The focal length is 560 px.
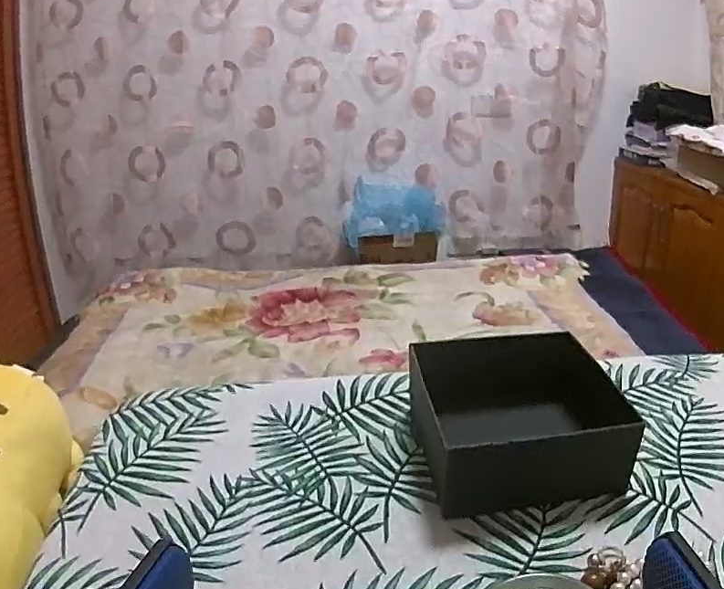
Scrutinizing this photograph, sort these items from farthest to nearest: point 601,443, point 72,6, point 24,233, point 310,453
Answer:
1. point 72,6
2. point 24,233
3. point 310,453
4. point 601,443

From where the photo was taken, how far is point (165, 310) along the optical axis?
132.7 centimetres

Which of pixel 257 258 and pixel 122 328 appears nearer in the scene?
pixel 122 328

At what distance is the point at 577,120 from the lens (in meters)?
2.16

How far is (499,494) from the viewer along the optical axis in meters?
0.31

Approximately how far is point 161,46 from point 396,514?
6.961 ft

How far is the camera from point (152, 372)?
3.455 feet

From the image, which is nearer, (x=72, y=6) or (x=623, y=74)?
(x=72, y=6)

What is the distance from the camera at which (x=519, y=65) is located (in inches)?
81.85

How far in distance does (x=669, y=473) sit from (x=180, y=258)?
2150mm

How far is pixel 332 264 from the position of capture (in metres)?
2.31

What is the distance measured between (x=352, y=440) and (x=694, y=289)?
5.913ft

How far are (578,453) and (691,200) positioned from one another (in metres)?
1.84

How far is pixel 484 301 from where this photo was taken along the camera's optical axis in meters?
1.35

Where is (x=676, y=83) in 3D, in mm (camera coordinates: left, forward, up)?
(-1352, 2104, 1001)

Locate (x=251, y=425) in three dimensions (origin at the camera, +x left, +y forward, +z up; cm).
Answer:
(8.7, 42.3, -9.9)

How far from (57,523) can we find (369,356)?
2.685 feet

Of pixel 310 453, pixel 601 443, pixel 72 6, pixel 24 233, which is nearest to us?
pixel 601 443

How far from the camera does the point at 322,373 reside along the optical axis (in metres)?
1.05

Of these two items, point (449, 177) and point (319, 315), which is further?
point (449, 177)

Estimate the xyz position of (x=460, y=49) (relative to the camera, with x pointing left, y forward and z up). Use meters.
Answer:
(-0.363, 2.065, 0.984)

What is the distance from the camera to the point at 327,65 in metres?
2.05

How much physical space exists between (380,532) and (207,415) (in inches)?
7.52
